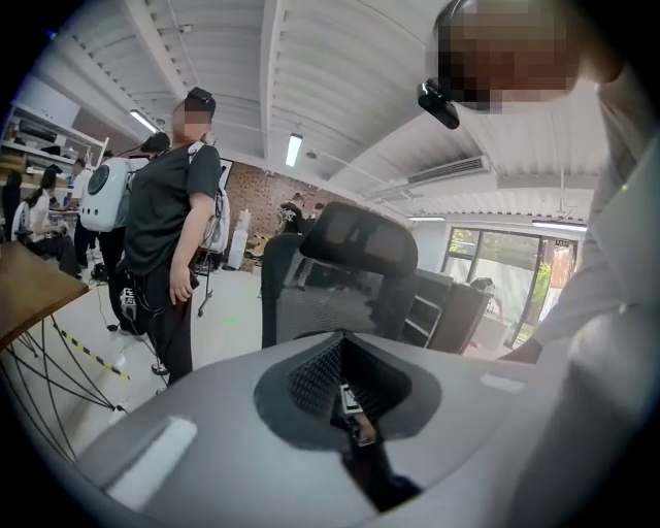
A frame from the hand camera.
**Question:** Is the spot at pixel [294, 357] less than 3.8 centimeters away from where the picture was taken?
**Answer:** No.

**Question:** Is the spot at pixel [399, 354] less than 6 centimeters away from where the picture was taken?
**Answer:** No.

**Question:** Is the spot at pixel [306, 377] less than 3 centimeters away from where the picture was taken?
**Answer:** No.

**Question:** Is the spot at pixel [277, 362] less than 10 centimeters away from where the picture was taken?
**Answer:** Yes.

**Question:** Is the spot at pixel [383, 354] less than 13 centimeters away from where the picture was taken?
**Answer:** Yes.

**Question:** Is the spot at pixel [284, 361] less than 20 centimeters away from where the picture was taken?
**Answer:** Yes.

